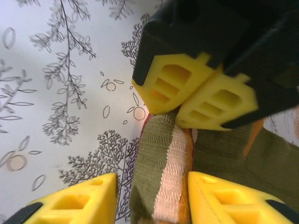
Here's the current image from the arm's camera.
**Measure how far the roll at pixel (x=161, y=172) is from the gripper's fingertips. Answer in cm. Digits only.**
0.6

